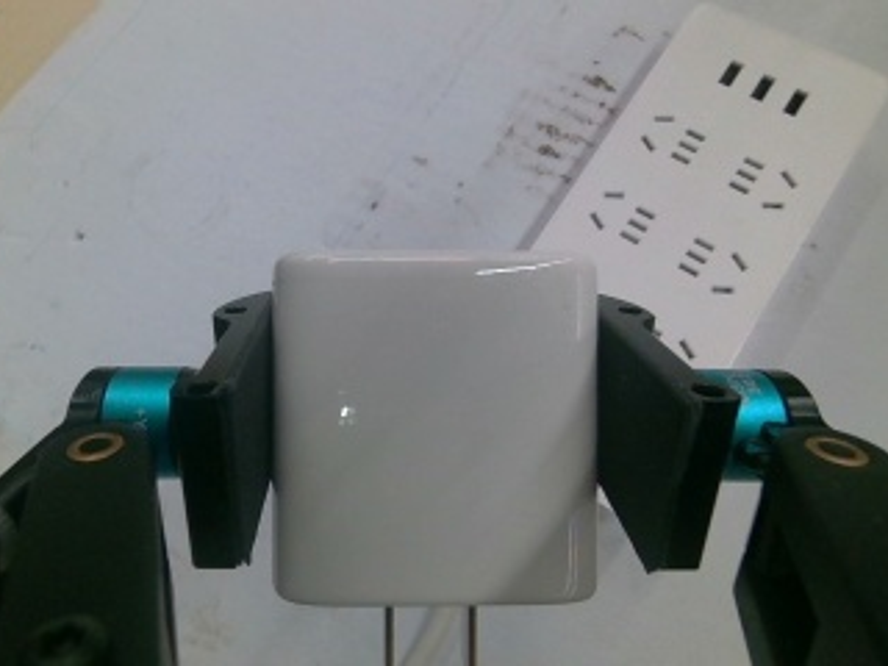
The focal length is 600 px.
Question: Distance of the power strip at pixel [709, 181] from the lens, in cm? Answer in JSON.
Answer: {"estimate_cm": 24.0}

Question: Find the true width of the white square plug adapter at pixel [437, 423]. Answer in cm. Answer in JSON.
Answer: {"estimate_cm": 4.7}

Question: Along the viewing direction, how far away is the white square plug adapter at pixel [437, 423], in cm? Answer in JSON.
Answer: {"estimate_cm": 8.8}

